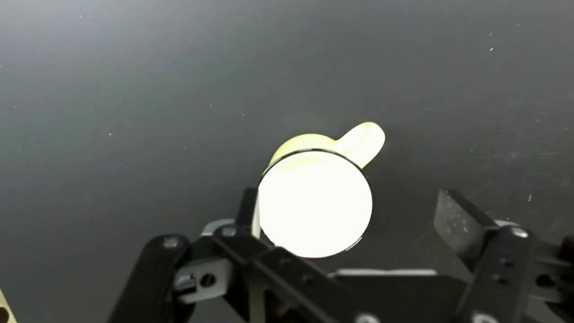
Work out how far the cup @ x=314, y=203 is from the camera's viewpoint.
~25.2 cm

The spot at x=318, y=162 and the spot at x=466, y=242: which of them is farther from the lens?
the spot at x=318, y=162

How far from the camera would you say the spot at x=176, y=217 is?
~36.0 cm

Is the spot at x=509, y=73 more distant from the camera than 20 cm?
yes

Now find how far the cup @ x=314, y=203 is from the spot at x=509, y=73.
~22.5 cm

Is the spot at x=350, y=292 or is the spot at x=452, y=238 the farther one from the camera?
the spot at x=452, y=238

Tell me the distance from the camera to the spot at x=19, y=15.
~30.5 cm

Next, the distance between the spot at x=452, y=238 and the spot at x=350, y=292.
~8.8 cm

